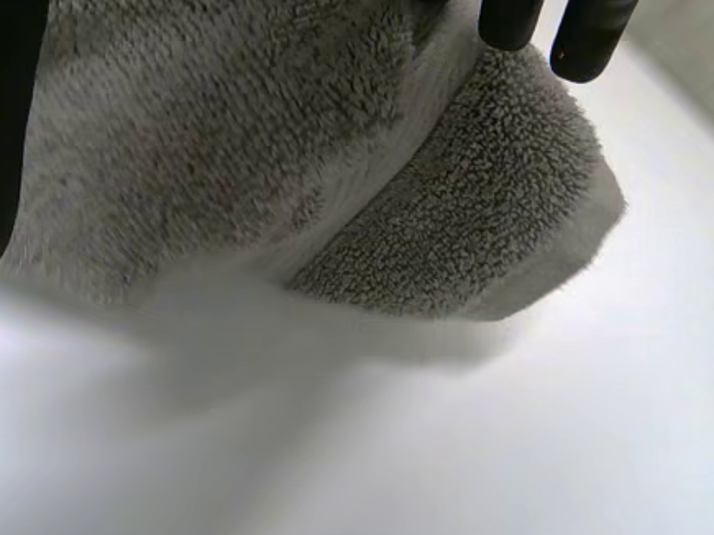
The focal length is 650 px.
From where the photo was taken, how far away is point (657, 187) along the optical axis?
55.0 centimetres

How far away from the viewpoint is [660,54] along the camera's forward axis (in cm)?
66.1

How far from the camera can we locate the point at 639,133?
58.0cm

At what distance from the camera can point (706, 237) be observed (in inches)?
21.39

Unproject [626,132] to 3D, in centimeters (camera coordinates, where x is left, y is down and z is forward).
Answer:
(-23.3, -11.8, 57.1)

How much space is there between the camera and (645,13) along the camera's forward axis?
65.6 cm

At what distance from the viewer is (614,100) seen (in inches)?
23.17

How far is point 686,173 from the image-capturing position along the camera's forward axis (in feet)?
1.901

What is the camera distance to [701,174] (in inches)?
23.13

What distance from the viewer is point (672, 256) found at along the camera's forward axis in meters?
0.512
